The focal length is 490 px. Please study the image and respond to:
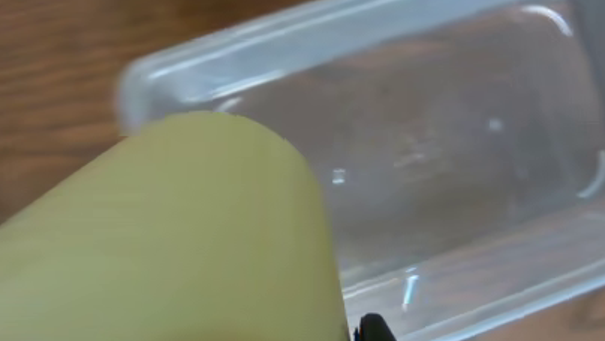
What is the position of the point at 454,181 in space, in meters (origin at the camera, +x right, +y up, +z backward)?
(0.109, -0.008, -0.342)

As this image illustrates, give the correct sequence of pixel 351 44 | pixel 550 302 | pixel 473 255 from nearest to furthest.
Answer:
pixel 550 302 → pixel 351 44 → pixel 473 255

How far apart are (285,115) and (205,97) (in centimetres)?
5.3

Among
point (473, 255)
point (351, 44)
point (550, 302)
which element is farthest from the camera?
point (473, 255)

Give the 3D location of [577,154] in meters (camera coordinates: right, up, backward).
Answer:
(0.204, 0.012, -0.346)

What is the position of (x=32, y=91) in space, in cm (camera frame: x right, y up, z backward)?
(-17.3, 5.1, -32.7)

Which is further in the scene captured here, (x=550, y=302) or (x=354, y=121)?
(x=354, y=121)

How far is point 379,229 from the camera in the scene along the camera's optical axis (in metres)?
0.341

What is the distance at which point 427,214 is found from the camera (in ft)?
1.122

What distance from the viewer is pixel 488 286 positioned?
1.135ft

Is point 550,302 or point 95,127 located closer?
point 550,302

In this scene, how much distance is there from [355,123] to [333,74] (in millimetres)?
37

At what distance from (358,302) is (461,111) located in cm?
15.5

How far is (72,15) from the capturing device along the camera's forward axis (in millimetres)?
327

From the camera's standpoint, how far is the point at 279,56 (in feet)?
0.990

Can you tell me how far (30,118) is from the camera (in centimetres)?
32.8

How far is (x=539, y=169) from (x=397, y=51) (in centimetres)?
13.6

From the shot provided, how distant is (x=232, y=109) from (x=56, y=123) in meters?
0.114

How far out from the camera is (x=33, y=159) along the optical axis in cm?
32.9

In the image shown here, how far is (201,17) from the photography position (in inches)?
13.01

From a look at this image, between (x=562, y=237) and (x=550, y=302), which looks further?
(x=562, y=237)

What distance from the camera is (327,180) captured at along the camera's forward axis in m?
0.338

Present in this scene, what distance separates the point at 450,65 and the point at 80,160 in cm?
25.9
